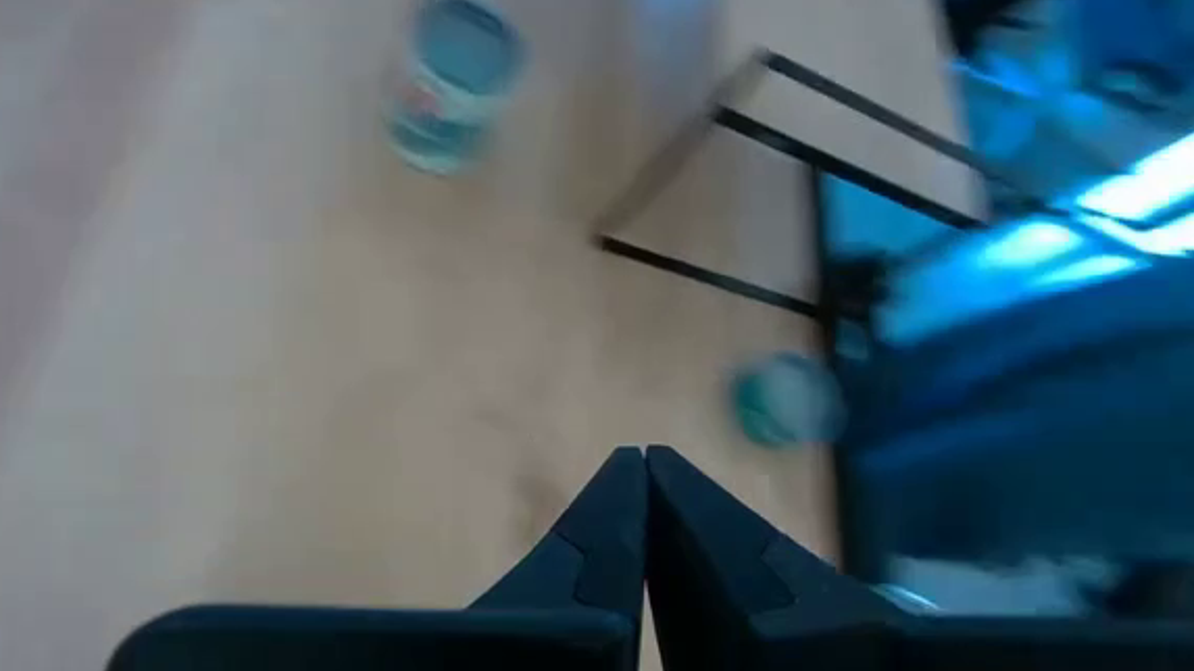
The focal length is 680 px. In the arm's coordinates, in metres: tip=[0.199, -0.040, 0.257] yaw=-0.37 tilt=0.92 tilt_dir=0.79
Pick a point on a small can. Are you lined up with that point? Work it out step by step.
Small can: at (465, 61)
Going straight down, the gripper lands at: (337, 621)
Gap right in the image ≈ 0.008 m
Gap up in the image ≈ 0.282 m
Image right, in the arm's axes = (cos(yaw), sin(yaw)) = (cos(-0.37), sin(-0.37)) = (0.932, -0.362)
Image up, in the arm's axes = (-sin(yaw), cos(yaw)) = (0.362, 0.932)
Move = gap right × image right + gap up × image up = 0.008 × (0.932, -0.362) + 0.282 × (0.362, 0.932) = (0.110, 0.260) m
Goal = tip + move = (0.199, -0.040) + (0.110, 0.260) = (0.309, 0.220) m
Length of the move = √(0.110² + 0.260²) = 0.282 m
Lined up (within 0.02 m)? 0.282 ≥ 0.02, so no
